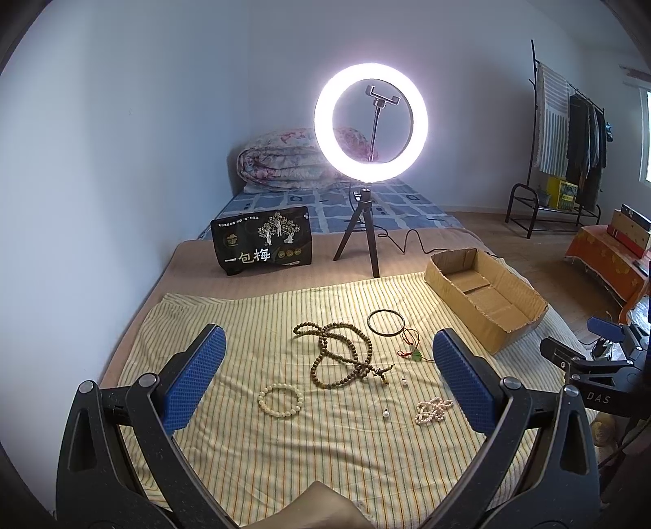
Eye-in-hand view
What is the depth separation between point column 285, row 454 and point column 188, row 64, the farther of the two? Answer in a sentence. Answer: The depth of point column 188, row 64 minus the depth of point column 285, row 454 comes out to 34.4 cm.
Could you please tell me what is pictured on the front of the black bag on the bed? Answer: Pale trees and white writing
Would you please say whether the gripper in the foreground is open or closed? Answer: It is open
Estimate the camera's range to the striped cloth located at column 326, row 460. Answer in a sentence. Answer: The camera is separated from the striped cloth located at column 326, row 460 by 23.1 cm.
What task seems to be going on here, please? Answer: The gripper seems to be about to pick up beaded jewellery laid out on a bed, perhaps to put it in the cardboard box.
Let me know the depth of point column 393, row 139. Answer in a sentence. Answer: In this image, the depth of point column 393, row 139 is roughly 167.5 cm.
